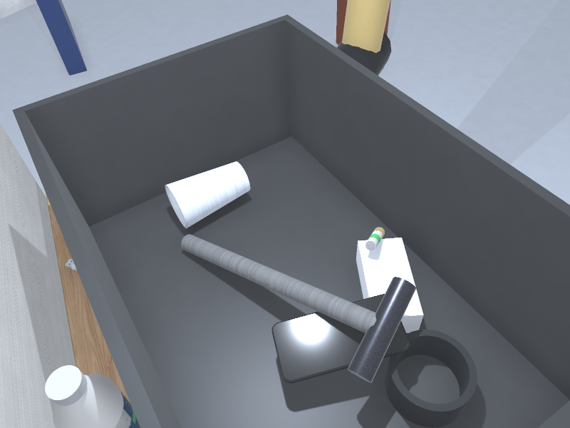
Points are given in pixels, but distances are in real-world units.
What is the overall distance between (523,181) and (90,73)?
98.31 inches

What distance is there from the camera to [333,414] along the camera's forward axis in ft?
1.734

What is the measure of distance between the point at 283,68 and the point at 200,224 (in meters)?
0.279

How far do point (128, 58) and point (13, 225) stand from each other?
6.633 ft

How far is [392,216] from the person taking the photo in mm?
678

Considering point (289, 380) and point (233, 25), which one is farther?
point (233, 25)

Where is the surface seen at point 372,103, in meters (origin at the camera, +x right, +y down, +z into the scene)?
(0.111, -0.140, 0.600)

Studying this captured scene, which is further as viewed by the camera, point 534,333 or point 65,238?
point 534,333

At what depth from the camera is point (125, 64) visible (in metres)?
2.533

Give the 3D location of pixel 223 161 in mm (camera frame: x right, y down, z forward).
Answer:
(-105, -89, 807)

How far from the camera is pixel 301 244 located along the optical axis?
2.270ft

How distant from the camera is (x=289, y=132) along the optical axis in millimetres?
850

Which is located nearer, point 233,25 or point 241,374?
point 241,374

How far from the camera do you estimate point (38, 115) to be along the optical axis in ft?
1.936

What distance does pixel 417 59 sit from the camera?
240.4cm

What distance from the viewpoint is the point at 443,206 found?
568 mm

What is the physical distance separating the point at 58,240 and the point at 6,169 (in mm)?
249
